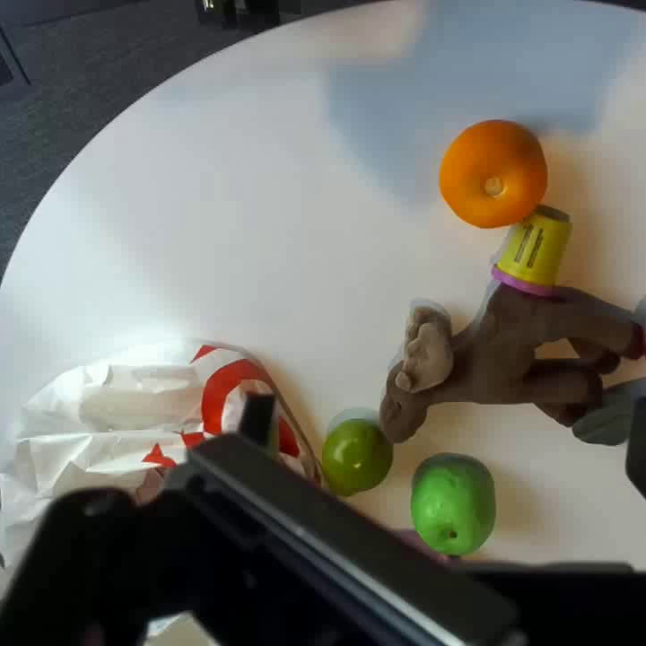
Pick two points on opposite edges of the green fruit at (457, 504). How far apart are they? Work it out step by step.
Actual span ≈ 7.4 cm
Edge pixels: (411, 504), (494, 504)
Span in pixels = 494 − 411 = 83 px
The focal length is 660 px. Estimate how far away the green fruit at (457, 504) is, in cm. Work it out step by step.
Distance from the camera = focal length × actual span ÷ span in pixels = 660 × 7.4 ÷ 83 = 58.8 cm
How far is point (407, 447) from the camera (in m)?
0.632
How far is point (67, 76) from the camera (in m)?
1.427
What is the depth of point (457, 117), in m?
0.499
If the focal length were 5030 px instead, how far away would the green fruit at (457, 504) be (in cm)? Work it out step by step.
Distance from the camera = focal length × actual span ÷ span in pixels = 5030 × 7.4 ÷ 83 = 448.5 cm
